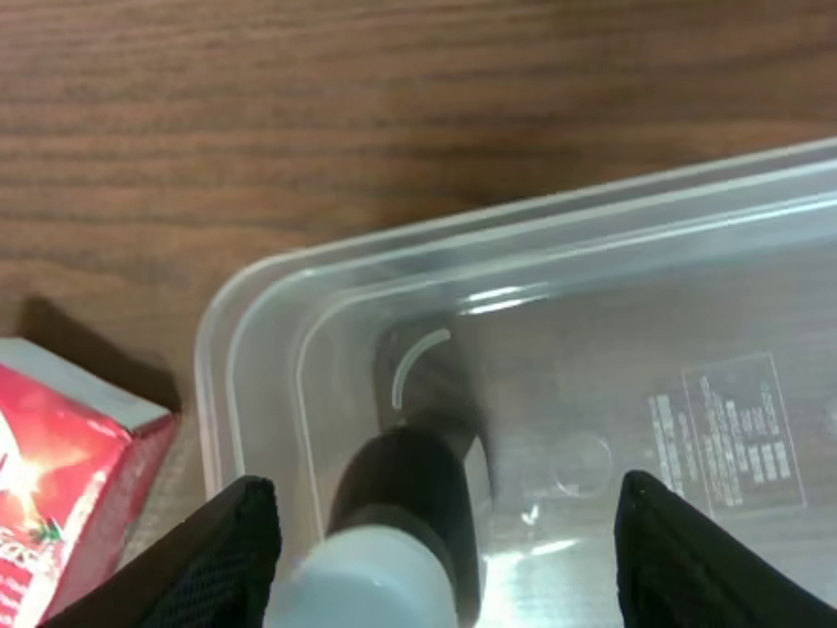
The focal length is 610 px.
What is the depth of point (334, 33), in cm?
22.4
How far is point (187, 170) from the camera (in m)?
0.22
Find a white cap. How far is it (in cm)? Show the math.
Location: (370, 581)
Opposite edges: (293, 577), (445, 577)
Span in pixels = 445 - 293 = 152 px
Physical span ~ 2.5 cm
Depth = focal length * physical span / span in pixels = 610 * 2.5 / 152 = 10.0 cm
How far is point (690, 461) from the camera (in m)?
0.20
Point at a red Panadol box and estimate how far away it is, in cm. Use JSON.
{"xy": [31, 459], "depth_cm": 18.5}
